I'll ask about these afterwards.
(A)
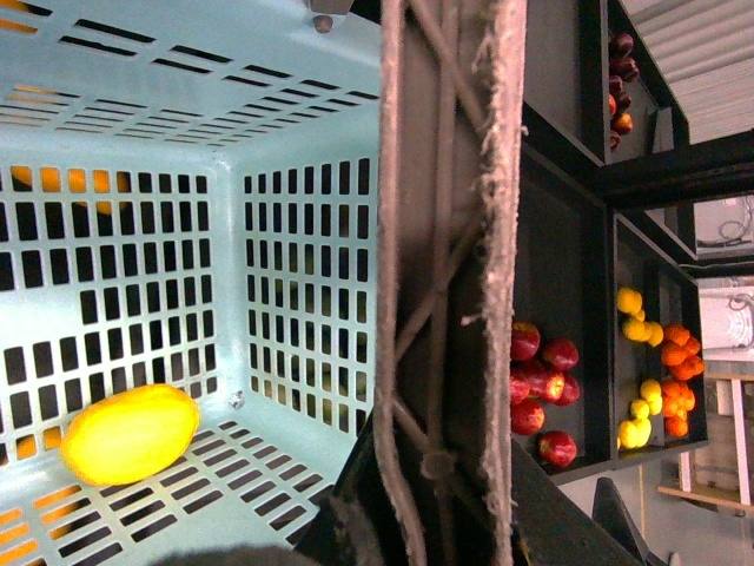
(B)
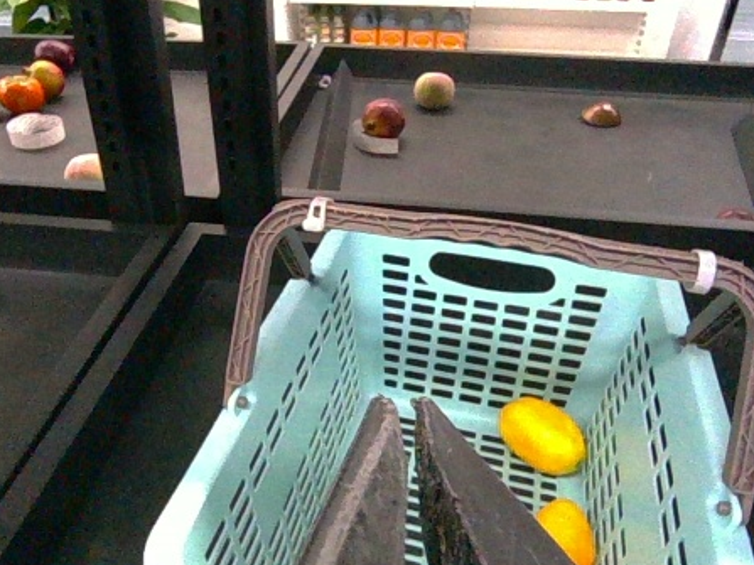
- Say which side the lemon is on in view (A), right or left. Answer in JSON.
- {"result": "left"}
